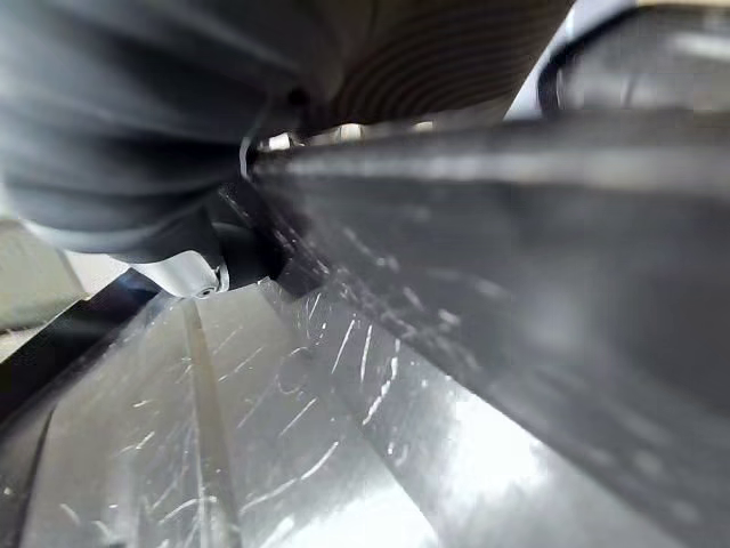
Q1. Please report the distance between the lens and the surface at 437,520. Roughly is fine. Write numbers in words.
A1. one hundred thirteen millimetres

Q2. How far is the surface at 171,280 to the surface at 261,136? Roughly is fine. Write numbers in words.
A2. eighty-seven millimetres

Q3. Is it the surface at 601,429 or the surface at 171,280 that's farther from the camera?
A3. the surface at 171,280

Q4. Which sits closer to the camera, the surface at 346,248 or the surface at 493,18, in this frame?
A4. the surface at 493,18

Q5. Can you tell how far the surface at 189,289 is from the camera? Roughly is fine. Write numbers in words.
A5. one hundred forty-nine millimetres

